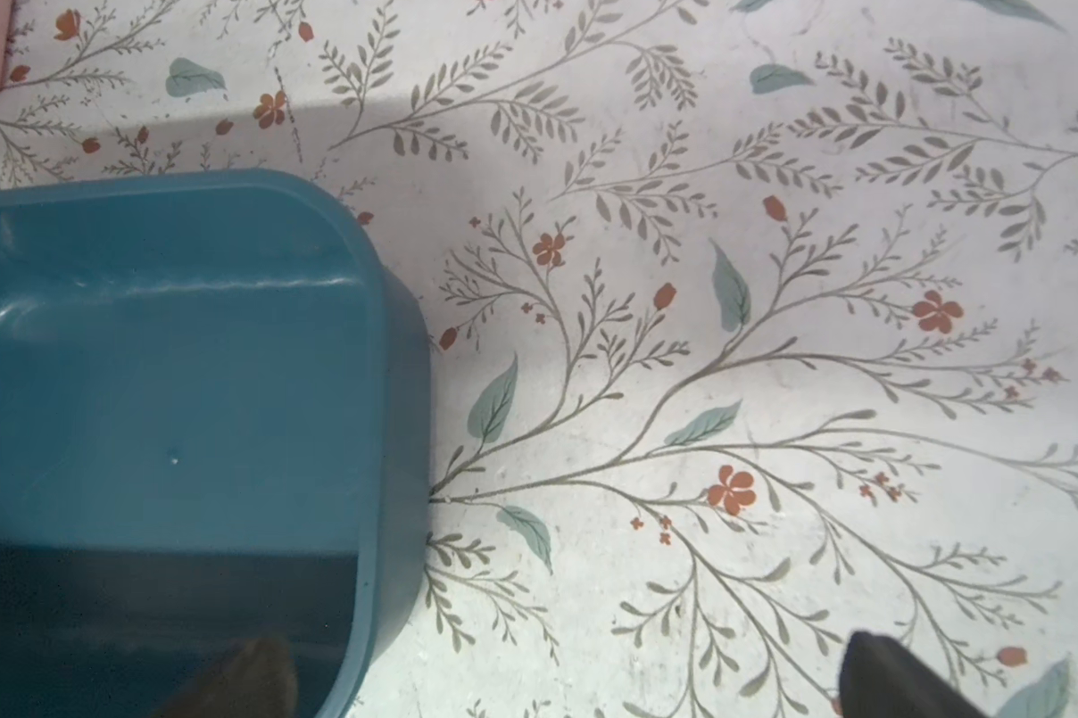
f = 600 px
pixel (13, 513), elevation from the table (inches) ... 0
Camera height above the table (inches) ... 9
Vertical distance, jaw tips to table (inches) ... 5
